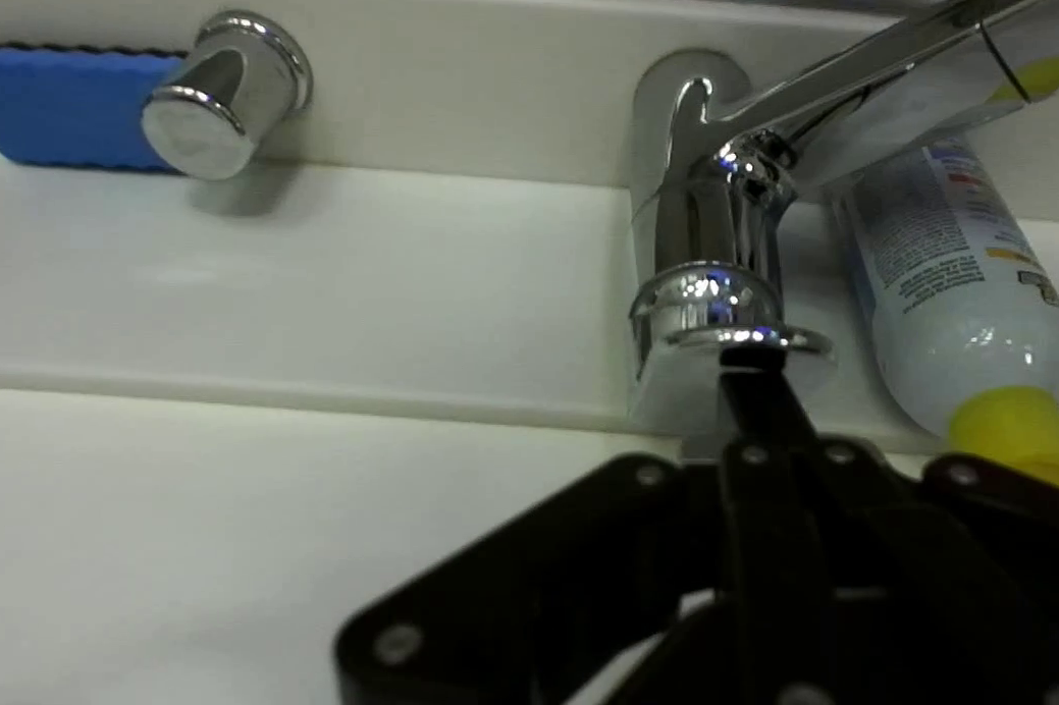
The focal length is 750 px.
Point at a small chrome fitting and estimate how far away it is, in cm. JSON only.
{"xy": [225, 100], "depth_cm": 31.0}
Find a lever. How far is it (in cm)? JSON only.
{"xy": [745, 336], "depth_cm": 22.1}
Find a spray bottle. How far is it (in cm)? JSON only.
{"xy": [959, 278], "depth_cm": 25.9}
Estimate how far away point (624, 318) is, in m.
0.328
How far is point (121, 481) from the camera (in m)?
0.260
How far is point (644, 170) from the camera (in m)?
0.304
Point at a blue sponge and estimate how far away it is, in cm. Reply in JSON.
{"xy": [68, 108], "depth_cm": 35.3}
